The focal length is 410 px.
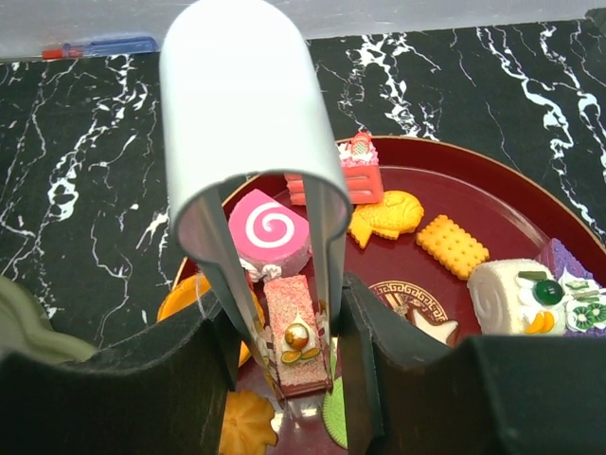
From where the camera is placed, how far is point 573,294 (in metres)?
0.244

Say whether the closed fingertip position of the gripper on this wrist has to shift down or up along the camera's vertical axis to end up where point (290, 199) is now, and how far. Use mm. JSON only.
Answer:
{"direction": "up", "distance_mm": 41}

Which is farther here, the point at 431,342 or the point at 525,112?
the point at 525,112

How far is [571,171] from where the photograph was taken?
0.342m

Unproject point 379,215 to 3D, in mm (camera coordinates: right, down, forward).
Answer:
(56, -9, 302)

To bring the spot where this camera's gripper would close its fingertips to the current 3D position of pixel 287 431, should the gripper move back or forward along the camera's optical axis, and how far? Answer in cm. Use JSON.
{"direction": "forward", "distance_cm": 9.6}

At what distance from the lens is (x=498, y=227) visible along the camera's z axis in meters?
0.311

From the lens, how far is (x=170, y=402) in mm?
65

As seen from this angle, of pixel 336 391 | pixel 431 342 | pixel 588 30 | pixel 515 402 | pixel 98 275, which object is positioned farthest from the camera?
pixel 588 30

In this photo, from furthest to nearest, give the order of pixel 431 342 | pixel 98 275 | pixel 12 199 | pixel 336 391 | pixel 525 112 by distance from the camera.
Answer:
pixel 525 112
pixel 12 199
pixel 98 275
pixel 336 391
pixel 431 342

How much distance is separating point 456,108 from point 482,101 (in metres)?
0.027

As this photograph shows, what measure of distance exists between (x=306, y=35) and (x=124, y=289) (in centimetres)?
31.5

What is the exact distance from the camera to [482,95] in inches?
15.32

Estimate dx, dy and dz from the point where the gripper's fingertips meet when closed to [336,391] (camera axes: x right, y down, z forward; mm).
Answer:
(25, 81, 100)

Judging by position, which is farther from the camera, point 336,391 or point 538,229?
point 538,229

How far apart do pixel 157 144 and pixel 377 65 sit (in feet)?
0.747

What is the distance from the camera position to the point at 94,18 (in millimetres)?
425

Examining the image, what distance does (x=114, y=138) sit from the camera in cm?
37.4

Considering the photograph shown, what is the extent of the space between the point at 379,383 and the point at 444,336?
8.57 inches

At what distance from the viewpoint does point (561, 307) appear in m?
0.227

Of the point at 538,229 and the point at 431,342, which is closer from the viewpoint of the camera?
the point at 431,342

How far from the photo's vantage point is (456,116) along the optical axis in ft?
1.234

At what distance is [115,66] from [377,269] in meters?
0.339

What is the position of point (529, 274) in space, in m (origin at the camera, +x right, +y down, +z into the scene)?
(0.131, 0.027, 0.233)

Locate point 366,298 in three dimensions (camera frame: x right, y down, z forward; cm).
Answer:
(1.8, 1.9, 11.2)

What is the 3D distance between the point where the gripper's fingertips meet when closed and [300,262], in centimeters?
13.0

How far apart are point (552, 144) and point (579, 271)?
148 millimetres
